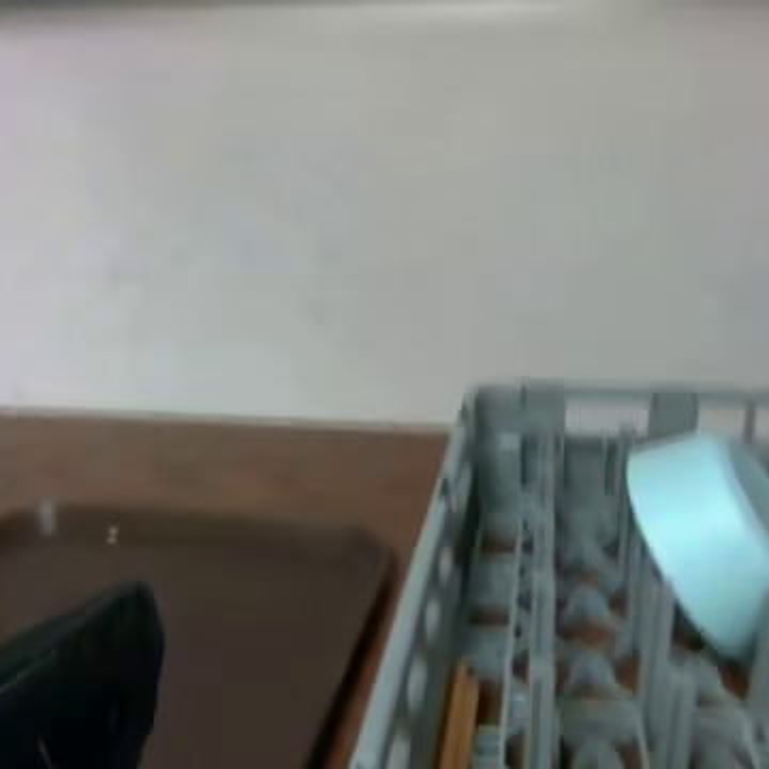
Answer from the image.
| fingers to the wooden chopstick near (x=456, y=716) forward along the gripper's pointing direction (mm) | 159 |
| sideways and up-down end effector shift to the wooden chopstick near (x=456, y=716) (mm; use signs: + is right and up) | [-17, -209] |
